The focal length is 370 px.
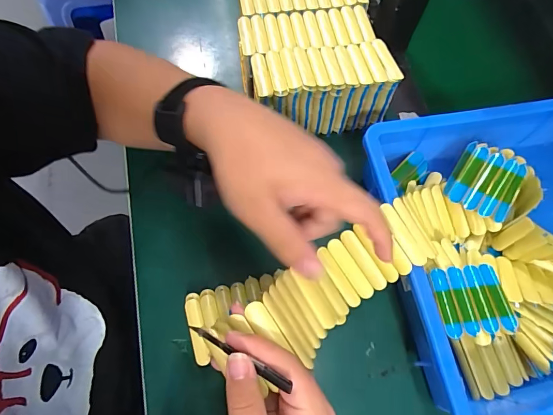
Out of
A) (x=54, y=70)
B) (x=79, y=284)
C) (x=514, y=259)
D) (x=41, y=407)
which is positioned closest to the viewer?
(x=54, y=70)

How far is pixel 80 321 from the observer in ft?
1.383

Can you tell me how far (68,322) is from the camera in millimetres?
404

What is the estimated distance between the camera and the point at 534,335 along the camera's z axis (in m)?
0.346

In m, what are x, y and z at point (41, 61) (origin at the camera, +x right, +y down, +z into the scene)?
(-0.200, -0.124, 0.317)

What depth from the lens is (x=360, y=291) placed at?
0.354m

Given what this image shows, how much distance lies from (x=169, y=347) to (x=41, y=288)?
0.137 meters

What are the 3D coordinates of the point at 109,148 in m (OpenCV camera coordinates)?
(-0.300, -0.106, 0.671)

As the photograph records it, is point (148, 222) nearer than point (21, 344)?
No

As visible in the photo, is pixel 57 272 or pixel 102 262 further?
pixel 102 262

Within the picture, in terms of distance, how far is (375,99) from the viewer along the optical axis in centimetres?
42.6

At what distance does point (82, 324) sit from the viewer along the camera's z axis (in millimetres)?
424

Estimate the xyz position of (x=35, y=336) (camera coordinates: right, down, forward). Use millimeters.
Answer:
(-230, 122, 355)

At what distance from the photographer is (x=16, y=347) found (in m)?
0.335

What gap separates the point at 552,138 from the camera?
46.6 centimetres

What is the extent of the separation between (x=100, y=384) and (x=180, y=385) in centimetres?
14.3

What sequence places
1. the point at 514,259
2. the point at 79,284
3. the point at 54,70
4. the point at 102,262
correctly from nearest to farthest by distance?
1. the point at 54,70
2. the point at 514,259
3. the point at 79,284
4. the point at 102,262

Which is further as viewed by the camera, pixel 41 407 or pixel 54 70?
pixel 41 407

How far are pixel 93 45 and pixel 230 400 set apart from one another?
0.339 m

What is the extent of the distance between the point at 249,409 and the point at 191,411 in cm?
16.0

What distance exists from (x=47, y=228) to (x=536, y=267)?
514 millimetres

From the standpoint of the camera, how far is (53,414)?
1.213ft

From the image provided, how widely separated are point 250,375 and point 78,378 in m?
0.282
